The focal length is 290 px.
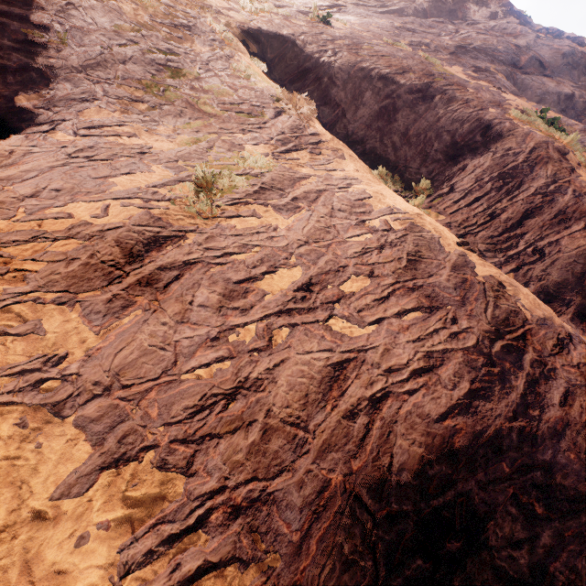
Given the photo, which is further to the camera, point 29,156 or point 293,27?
point 293,27

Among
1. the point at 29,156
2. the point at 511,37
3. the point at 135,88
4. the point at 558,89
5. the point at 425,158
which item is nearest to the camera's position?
the point at 29,156

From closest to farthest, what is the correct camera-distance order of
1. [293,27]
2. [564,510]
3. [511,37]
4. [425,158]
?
[564,510], [425,158], [293,27], [511,37]

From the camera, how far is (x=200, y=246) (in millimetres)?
4371

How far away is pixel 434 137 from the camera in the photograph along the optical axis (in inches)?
392

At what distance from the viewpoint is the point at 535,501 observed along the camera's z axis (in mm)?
3332

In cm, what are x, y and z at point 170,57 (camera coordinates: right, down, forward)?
(-314, -606, 754)

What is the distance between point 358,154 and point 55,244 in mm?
9408

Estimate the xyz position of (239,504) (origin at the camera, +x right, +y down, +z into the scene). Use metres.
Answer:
(-0.51, 2.03, 2.81)

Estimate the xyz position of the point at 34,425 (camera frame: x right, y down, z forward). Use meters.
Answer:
(-2.39, 1.22, 2.71)

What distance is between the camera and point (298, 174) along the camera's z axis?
645 centimetres

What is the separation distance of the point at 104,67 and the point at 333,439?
28.1 feet

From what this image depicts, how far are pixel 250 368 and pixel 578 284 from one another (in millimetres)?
7999

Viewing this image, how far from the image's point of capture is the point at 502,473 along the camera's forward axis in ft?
11.1

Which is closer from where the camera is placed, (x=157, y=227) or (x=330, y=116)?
(x=157, y=227)

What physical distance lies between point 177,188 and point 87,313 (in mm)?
2667

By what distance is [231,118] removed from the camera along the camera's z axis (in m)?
7.41

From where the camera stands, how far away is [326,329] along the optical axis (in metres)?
3.94

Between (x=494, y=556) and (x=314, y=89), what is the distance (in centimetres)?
1244

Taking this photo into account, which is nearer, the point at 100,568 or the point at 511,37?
the point at 100,568

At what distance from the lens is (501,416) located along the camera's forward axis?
351 centimetres

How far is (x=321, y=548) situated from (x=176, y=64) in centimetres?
1011

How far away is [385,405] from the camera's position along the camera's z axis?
3471 millimetres
